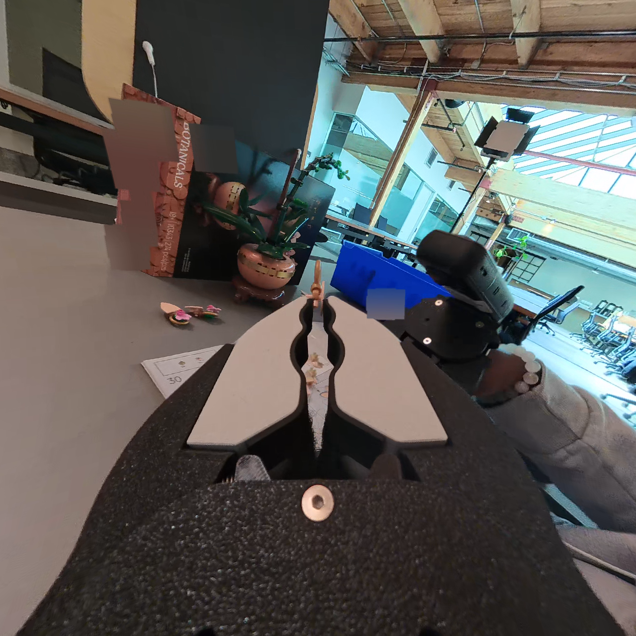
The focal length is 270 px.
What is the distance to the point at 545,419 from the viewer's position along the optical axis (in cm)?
23.7

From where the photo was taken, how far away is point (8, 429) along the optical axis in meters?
0.139

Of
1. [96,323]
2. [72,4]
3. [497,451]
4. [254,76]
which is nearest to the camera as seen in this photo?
[497,451]

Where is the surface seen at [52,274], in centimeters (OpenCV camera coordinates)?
(-26.4, -4.4, 26.6)

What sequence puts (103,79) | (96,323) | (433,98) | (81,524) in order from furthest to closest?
1. (433,98)
2. (103,79)
3. (96,323)
4. (81,524)

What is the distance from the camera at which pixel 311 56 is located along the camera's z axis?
48.0cm

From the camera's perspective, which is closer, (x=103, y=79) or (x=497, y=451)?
(x=497, y=451)

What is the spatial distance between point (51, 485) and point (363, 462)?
0.502 feet

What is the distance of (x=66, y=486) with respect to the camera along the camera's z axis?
5.03 inches

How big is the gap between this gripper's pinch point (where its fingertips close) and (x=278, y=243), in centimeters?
25.6

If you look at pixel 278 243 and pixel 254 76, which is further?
pixel 254 76

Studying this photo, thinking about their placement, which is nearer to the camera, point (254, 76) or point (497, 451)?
point (497, 451)

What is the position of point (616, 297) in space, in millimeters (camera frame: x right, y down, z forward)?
(5509, -382, 4917)

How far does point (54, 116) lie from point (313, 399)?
167.5 centimetres

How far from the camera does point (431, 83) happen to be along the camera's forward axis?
4.000m

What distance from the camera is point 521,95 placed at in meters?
3.327

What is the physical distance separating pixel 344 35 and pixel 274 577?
625.5 centimetres

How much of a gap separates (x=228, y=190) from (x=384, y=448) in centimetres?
36.6

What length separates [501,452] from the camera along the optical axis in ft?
0.201

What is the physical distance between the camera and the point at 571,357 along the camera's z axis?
4.164m

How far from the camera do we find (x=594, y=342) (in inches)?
188.93

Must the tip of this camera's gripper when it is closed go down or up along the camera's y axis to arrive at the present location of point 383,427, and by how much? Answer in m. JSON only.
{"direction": "down", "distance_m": 0.036}

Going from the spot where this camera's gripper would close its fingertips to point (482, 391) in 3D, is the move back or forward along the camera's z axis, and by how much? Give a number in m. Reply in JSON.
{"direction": "forward", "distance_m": 0.101}

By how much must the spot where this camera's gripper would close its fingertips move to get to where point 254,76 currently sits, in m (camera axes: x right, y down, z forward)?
(-0.099, -0.371, 0.275)

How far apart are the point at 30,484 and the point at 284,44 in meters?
0.619

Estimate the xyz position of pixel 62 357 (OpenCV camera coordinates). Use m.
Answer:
(-0.180, 0.028, 0.188)

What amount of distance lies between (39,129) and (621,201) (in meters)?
7.375
